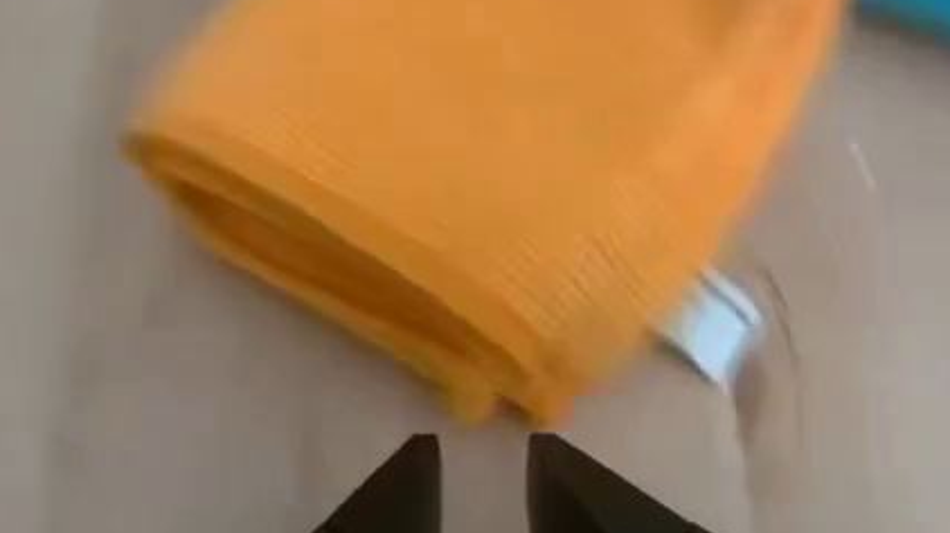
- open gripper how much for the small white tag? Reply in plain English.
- It's about 16 mm across.
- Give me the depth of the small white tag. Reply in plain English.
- That's 152 mm.
